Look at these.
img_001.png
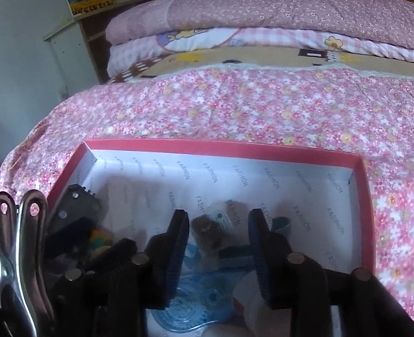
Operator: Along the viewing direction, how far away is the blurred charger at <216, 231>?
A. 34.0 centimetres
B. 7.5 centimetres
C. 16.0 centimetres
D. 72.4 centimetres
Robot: C
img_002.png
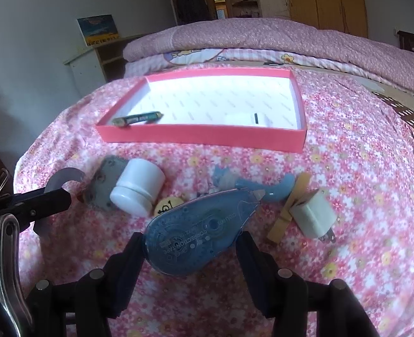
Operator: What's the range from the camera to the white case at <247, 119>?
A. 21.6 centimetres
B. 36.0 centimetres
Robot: A
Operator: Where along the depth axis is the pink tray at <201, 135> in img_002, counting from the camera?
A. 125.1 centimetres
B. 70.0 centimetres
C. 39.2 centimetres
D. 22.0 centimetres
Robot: D
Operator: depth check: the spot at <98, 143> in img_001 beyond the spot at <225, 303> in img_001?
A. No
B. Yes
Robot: B
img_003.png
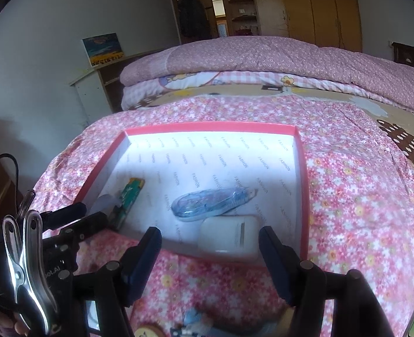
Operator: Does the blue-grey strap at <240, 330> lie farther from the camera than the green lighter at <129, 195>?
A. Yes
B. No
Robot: B
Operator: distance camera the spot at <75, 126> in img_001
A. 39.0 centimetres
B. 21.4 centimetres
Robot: A
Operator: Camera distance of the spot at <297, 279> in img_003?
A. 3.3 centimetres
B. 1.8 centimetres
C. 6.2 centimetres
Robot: C
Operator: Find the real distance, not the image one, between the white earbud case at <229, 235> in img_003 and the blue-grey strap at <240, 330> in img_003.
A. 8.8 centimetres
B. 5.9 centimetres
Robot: A
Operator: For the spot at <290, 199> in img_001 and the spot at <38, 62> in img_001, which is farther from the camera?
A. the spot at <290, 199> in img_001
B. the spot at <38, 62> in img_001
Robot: B
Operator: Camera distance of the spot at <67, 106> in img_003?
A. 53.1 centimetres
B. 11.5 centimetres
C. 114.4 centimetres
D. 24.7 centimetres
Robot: C
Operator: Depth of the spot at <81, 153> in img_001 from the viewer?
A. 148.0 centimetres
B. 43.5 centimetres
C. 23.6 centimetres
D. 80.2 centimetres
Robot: C
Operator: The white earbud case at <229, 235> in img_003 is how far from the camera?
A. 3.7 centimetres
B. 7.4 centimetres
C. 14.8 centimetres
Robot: C
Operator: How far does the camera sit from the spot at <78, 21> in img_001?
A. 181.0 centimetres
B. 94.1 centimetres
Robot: B
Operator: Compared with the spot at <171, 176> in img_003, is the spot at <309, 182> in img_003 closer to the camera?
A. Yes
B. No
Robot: A
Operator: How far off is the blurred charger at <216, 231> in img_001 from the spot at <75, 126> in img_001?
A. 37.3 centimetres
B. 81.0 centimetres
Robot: A
